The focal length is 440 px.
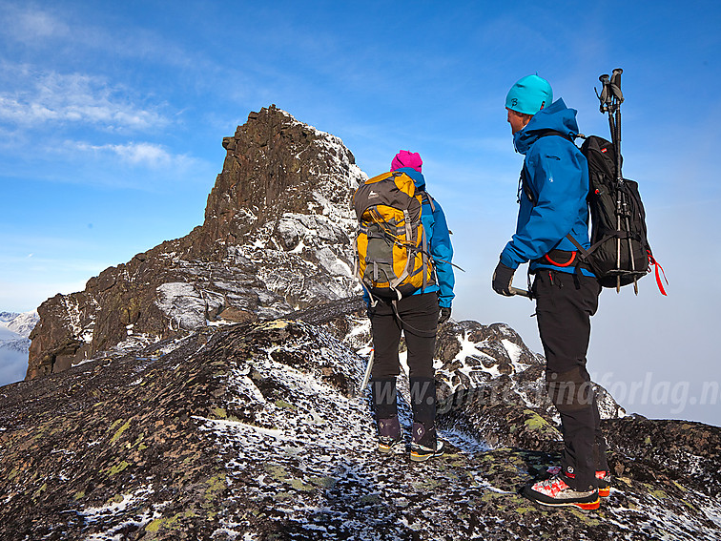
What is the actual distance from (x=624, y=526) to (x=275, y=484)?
133 inches

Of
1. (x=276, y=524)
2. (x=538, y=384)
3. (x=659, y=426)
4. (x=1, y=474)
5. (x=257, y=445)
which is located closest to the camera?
(x=276, y=524)

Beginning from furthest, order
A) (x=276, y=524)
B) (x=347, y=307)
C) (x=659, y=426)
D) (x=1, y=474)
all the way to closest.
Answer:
(x=347, y=307), (x=659, y=426), (x=1, y=474), (x=276, y=524)

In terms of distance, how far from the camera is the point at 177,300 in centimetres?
6469

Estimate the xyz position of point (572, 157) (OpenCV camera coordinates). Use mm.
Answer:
(2217, -1174, 4608)

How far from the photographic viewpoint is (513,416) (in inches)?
339

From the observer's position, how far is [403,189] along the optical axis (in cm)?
619

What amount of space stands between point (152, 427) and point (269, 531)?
271cm

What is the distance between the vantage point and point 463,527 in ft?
13.2

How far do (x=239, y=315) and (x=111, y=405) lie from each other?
2234 inches

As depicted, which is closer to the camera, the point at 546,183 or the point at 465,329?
the point at 546,183

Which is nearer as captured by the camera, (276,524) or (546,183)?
(276,524)

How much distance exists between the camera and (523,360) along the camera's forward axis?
5606 centimetres

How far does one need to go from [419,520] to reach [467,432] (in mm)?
5129

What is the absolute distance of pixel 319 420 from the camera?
6700mm

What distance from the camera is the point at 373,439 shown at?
21.3 ft

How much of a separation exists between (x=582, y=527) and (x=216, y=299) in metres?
66.6

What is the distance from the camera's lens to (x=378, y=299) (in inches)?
255

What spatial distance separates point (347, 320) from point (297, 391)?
115 feet

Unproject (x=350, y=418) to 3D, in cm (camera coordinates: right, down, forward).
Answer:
(-16, 237, 706)

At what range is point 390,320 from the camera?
660cm

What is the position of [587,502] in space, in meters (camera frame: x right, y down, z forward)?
(2.26, 2.31, 4.39)
